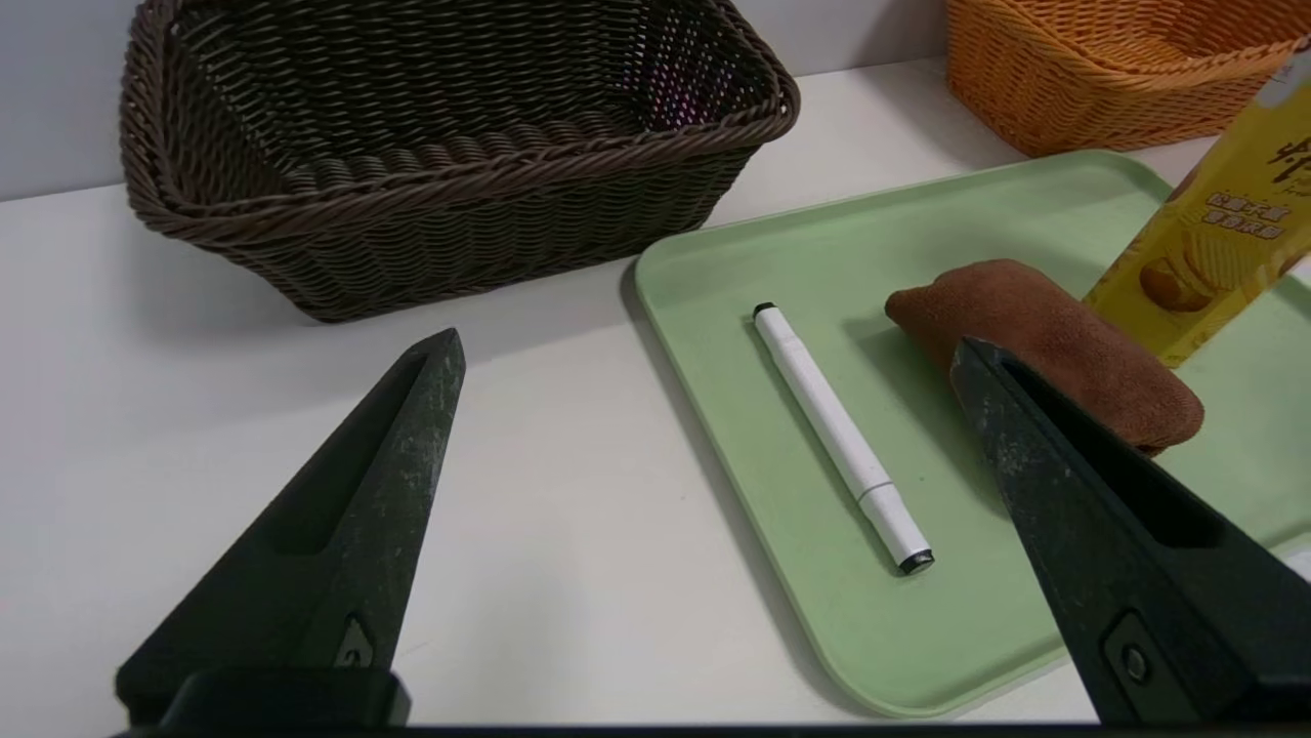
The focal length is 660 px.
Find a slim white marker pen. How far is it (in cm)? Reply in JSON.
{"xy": [867, 480], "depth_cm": 28.7}
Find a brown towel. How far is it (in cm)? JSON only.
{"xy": [989, 300], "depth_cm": 30.5}
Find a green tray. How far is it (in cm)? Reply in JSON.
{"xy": [926, 639], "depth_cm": 26.1}
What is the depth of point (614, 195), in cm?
32.4
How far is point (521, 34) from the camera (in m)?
0.410
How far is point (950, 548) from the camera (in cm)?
28.5
